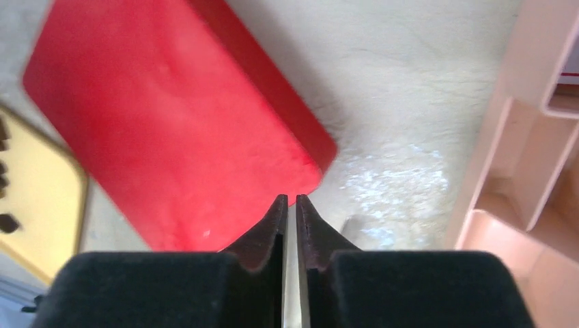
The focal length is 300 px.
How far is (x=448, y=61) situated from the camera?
0.22 metres

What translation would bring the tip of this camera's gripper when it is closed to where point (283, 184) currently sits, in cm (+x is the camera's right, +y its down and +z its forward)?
(-0.8, -0.3, 7.7)

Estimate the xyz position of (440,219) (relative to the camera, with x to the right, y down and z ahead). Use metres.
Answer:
(0.131, 0.046, 0.266)

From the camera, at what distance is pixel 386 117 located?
250 millimetres

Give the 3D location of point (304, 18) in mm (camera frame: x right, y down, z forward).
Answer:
(8, -123, 243)

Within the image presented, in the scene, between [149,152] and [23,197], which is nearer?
[149,152]

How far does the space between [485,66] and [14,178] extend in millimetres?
637

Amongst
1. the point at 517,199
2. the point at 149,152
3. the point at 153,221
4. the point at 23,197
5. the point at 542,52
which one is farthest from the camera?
the point at 23,197

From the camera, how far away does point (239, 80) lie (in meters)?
0.21

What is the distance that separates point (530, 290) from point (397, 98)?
0.18 m

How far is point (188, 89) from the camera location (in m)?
0.22

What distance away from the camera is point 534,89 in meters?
0.15

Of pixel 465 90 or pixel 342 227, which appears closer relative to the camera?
pixel 465 90

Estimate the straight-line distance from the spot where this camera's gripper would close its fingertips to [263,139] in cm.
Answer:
8.1

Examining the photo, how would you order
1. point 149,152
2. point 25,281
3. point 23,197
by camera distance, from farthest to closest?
1. point 25,281
2. point 23,197
3. point 149,152

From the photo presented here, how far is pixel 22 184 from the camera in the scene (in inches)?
18.12

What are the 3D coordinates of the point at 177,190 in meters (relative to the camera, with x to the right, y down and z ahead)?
(-0.105, 0.019, 0.265)

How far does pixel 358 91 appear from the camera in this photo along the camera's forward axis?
0.819 feet

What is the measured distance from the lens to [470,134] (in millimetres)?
234

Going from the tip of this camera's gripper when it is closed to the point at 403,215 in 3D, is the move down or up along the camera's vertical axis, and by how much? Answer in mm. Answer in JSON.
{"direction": "down", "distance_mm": 28}

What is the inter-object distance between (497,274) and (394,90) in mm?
227

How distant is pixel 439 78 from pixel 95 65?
0.28 m

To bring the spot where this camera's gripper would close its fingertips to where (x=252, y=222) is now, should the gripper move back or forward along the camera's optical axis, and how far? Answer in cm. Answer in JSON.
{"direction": "forward", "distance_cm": 10.1}

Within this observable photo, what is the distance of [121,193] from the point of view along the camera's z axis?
0.943 feet

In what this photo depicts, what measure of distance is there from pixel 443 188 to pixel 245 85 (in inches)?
7.32

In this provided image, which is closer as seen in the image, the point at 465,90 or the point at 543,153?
the point at 543,153
